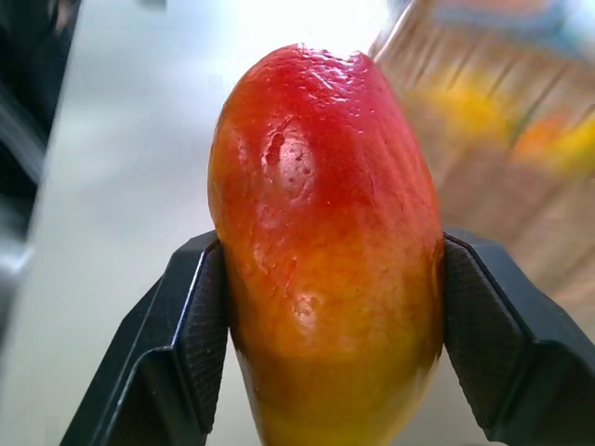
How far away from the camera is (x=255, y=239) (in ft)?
0.238

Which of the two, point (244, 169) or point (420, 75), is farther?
point (420, 75)

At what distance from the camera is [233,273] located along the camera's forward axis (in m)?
0.076

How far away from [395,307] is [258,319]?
26mm

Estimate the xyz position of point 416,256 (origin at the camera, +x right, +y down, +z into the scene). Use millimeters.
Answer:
(24, 7, 73)

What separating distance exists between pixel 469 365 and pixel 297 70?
2.86 inches

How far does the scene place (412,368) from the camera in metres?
0.071

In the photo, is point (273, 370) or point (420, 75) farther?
point (420, 75)

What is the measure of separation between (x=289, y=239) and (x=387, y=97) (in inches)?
1.70

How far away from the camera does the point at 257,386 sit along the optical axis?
0.076 metres

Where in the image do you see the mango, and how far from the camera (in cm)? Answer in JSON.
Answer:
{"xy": [325, 242], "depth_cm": 6.8}

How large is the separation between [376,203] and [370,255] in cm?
1.0

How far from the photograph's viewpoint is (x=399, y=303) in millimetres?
69

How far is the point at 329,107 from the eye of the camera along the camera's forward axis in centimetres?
7.8

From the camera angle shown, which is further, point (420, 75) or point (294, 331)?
point (420, 75)

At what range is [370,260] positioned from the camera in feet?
0.223

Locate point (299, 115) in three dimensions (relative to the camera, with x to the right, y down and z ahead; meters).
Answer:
(0.001, -0.022, 0.077)

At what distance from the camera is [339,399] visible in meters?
0.068
